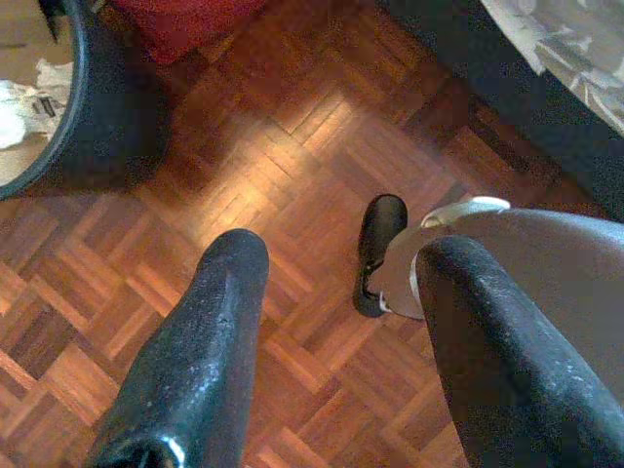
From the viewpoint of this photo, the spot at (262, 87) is 634 mm away.
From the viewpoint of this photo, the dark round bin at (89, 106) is 359 mm away.
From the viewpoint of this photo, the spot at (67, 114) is 342 mm away.
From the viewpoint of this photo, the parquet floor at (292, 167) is 642 mm away.
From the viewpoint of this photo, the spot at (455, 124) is 621 mm away.
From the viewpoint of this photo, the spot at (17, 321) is 688 mm away.
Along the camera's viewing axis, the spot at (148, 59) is 576 mm out.
